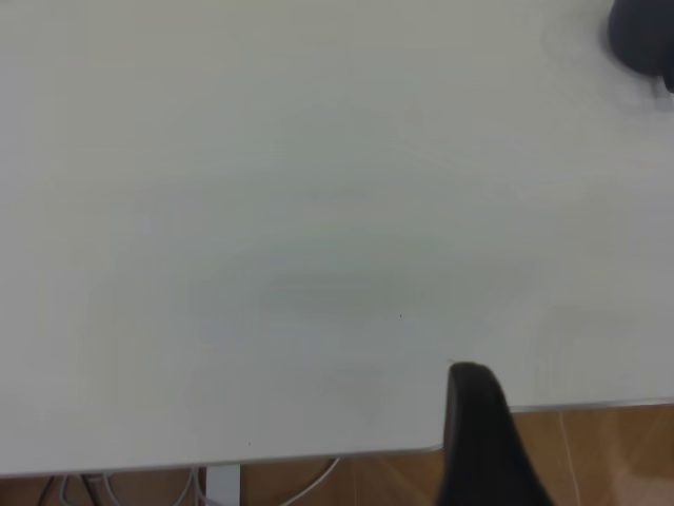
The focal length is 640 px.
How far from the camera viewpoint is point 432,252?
467mm

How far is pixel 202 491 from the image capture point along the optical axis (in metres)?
1.040

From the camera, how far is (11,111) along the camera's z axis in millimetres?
509

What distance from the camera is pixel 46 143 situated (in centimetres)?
49.7

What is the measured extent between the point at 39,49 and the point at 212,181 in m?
0.195

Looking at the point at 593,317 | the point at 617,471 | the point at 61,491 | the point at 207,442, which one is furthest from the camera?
the point at 617,471

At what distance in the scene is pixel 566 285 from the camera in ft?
1.507

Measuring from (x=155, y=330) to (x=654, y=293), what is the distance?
34.7 centimetres

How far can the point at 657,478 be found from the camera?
1.146 meters

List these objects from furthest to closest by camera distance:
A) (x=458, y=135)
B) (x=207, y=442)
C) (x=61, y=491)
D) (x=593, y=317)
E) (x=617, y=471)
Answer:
(x=617, y=471), (x=61, y=491), (x=458, y=135), (x=593, y=317), (x=207, y=442)

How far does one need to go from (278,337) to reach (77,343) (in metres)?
0.133

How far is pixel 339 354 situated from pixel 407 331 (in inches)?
1.93

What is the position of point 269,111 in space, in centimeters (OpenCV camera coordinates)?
(-6.0, -11.9, 51.5)

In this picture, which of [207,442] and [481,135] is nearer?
[207,442]

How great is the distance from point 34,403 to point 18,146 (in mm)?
202

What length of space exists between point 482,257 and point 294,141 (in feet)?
0.559

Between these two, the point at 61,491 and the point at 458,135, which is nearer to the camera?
the point at 458,135

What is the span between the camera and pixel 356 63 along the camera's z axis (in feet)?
1.762

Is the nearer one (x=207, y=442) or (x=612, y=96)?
(x=207, y=442)

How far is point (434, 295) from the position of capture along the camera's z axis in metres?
0.453

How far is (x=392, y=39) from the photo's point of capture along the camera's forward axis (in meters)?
0.549

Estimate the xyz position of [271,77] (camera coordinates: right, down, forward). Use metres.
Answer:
(-0.060, -0.150, 0.529)

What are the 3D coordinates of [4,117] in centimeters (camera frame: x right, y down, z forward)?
(-26.3, -11.1, 50.6)
